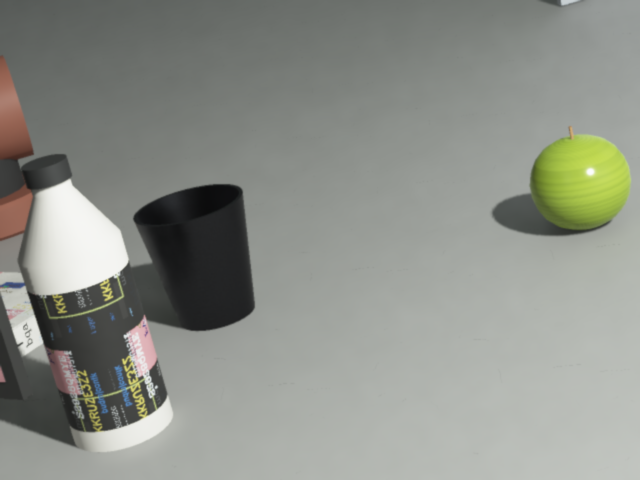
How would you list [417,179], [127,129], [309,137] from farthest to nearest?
[127,129], [309,137], [417,179]

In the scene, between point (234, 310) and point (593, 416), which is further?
point (234, 310)

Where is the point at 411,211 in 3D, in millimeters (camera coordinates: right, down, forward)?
(79, -25, 1293)

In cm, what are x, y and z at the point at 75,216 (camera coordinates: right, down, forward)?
(-15.5, -1.5, 94.5)

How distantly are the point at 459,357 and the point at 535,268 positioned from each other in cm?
14.5

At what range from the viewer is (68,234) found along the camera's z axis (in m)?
0.941

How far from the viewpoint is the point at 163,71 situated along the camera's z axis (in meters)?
2.093

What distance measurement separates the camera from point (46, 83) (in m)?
2.204

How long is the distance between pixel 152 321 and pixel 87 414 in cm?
21.9

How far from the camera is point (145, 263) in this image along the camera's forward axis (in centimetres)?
132.5

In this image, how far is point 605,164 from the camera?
1124 mm

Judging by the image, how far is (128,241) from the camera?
4.582 ft

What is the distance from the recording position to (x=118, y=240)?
96.1cm

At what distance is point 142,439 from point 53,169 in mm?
189

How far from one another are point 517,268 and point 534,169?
85 millimetres

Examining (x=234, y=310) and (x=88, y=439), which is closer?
(x=88, y=439)

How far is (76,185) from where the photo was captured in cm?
162.6

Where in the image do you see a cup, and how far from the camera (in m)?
(201,254), 1.111 m
